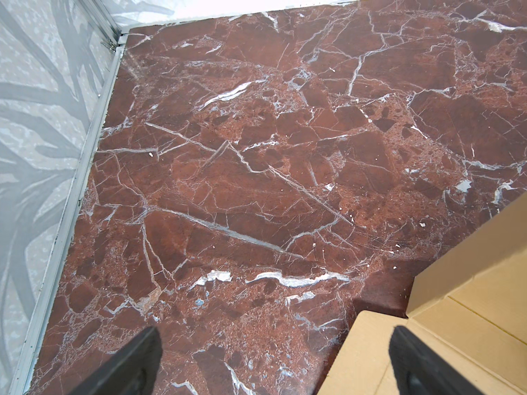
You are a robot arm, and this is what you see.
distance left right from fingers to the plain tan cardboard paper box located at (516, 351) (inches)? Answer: I'd say 9.5 inches right.
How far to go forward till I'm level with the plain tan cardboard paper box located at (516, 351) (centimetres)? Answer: 8.4 centimetres or so.
